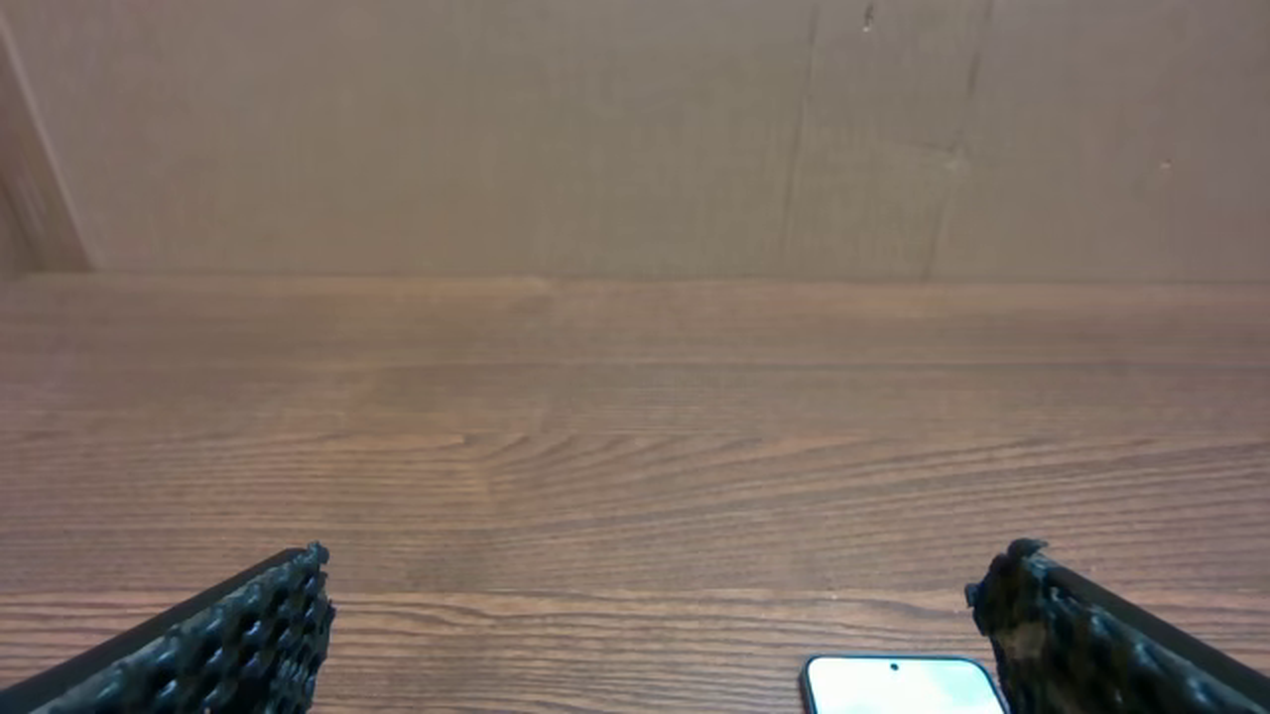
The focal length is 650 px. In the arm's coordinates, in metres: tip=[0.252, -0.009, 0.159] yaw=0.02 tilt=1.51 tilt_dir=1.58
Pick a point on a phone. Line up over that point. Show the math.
Phone: pixel (854, 683)
Where the gripper would land: below the picture
Gap right in the picture ≈ 0.094 m
Gap up in the picture ≈ 0.091 m
Picture right, in the arm's axes = (cos(yaw), sin(yaw)) = (cos(0.02), sin(0.02)) = (1.000, 0.020)
Picture up, in the arm's axes = (-sin(yaw), cos(yaw)) = (-0.020, 1.000)
Move = gap right × picture right + gap up × picture up = 0.094 × (1.000, 0.020) + 0.091 × (-0.020, 1.000) = (0.092, 0.093) m
Target = tip + move = (0.252, -0.009) + (0.092, 0.093) = (0.344, 0.084) m
Length of the move = √(0.092² + 0.093²) = 0.131 m
Lined up before moving (within 0.02 m)? 0.131 ≥ 0.02, so no
